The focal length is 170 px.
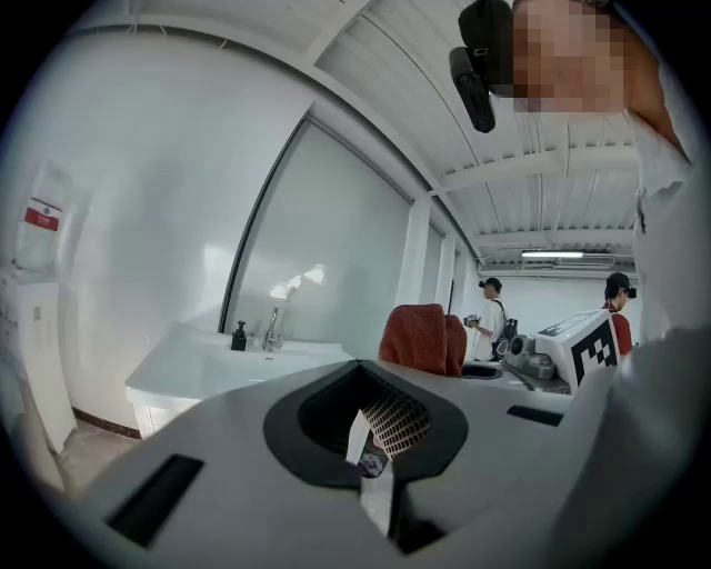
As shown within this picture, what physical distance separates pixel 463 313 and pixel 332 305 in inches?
118.12

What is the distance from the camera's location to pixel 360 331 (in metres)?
1.559

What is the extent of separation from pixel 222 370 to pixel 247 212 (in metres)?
0.785

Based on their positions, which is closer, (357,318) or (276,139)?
(276,139)

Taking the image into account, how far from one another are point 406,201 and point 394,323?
2.239 meters

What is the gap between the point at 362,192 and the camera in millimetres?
1528

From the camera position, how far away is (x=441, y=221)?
2.436 metres

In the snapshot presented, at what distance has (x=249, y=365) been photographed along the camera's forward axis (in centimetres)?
65.5

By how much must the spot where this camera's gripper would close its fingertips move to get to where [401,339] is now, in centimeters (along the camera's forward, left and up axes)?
(4.4, -3.4, -0.1)

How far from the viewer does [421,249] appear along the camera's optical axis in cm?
194.7

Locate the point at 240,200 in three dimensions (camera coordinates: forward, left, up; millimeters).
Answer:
(747, 634, 448)

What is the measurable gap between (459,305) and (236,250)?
357.4cm

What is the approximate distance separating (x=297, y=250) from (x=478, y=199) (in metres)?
2.657

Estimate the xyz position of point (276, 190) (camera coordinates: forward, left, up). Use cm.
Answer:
(100.5, 56.1, 64.0)

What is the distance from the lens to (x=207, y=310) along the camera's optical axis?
2.194 ft

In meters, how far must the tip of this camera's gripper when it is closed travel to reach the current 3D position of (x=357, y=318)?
1.441

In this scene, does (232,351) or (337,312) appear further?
(337,312)

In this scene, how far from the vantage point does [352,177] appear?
1.436 m

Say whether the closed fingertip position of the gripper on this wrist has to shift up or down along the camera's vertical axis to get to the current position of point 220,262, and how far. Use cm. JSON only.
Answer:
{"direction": "up", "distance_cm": 15.7}

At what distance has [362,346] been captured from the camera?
1.583m

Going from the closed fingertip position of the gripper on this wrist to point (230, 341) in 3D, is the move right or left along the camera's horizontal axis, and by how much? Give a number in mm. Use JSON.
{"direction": "left", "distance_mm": 661}

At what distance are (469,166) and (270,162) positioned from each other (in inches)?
84.52

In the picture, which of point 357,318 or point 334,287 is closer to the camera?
point 334,287

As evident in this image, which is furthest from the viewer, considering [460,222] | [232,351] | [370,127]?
[460,222]

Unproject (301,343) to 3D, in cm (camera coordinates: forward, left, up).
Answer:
(101.5, 35.9, -39.3)

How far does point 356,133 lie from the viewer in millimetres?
1272

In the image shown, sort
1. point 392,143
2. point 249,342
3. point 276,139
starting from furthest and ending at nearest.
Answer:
1. point 392,143
2. point 276,139
3. point 249,342
